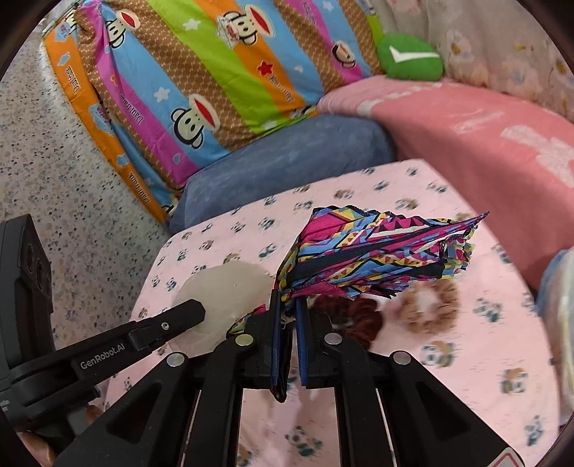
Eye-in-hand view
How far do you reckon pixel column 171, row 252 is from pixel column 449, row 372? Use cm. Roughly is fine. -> roughly 57cm
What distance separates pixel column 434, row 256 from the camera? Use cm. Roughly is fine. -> roughly 8cm
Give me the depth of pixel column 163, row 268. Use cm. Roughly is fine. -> roughly 46cm
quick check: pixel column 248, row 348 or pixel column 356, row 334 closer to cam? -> pixel column 248, row 348
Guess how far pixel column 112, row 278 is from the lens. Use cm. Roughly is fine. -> roughly 50cm
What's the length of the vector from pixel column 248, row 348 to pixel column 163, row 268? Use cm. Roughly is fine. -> roughly 48cm
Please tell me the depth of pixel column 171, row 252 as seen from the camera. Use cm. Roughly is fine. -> roughly 50cm
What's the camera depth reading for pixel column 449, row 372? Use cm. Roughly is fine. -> roughly 14cm
